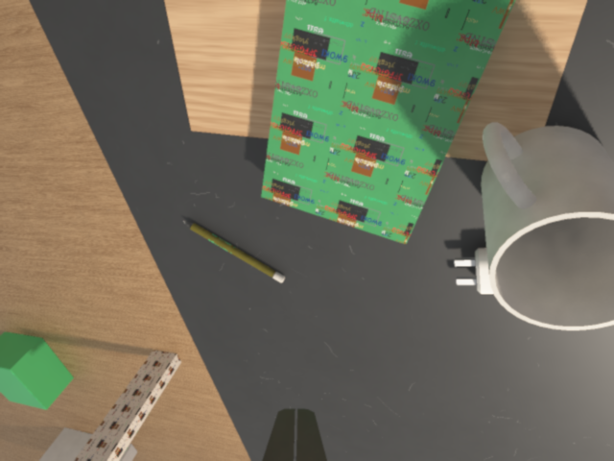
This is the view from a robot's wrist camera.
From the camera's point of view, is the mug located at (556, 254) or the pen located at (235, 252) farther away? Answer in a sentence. I'd go with the pen.
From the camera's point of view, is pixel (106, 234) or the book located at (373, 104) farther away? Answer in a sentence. I'd go with pixel (106, 234).
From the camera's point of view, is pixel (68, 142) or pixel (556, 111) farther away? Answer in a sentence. I'd go with pixel (68, 142).
